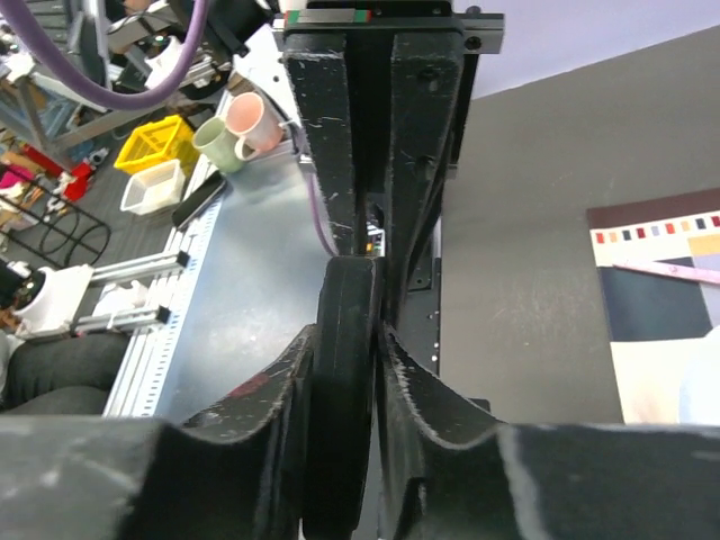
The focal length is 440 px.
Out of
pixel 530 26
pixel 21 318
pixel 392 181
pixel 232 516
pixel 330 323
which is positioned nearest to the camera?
pixel 232 516

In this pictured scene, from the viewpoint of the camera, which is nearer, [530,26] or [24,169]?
[530,26]

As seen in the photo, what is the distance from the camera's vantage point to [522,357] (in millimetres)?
493

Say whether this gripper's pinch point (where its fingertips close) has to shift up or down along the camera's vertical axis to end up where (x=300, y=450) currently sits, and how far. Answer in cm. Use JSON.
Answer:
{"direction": "down", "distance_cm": 2.0}

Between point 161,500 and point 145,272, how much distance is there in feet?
3.079

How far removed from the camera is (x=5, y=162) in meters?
3.030

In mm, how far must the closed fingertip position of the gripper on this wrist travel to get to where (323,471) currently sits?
48

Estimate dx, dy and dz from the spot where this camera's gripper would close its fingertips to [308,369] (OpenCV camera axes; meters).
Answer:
(-0.009, 0.004, -0.037)

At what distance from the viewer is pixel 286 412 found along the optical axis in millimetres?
81

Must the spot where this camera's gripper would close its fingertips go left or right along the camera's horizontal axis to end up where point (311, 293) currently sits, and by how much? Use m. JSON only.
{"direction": "left", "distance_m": 0.071}

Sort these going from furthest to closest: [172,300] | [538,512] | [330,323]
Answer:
1. [172,300]
2. [330,323]
3. [538,512]

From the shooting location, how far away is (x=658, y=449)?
33mm

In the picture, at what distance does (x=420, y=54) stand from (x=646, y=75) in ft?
2.066

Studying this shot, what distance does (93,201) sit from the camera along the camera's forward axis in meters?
3.153

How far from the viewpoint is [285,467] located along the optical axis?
78mm

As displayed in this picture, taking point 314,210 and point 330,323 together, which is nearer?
point 330,323

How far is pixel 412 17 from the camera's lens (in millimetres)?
144

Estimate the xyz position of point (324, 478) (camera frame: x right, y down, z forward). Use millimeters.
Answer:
(-9, 52, 112)

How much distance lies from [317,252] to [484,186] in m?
0.276

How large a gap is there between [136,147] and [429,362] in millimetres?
2640

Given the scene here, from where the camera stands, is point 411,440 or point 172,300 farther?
point 172,300

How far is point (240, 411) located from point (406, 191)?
11.5 centimetres

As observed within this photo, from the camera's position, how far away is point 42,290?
3.025 ft

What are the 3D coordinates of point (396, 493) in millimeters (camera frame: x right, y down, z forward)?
(7, 45, 89)

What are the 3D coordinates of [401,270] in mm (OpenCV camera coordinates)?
(17, -1, 183)

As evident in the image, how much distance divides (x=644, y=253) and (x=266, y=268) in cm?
54.5

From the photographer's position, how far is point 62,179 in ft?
10.997
